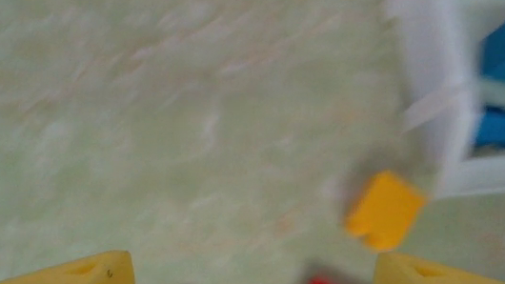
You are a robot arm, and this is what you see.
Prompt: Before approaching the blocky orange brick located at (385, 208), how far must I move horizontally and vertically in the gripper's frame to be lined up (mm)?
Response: Right by 81 mm, down by 82 mm

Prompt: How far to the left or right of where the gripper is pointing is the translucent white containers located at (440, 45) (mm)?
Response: Right by 108 mm

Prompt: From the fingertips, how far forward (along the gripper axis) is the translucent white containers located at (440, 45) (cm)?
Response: 14.8 cm

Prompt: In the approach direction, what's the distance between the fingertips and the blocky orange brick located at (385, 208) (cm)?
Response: 11.1 cm

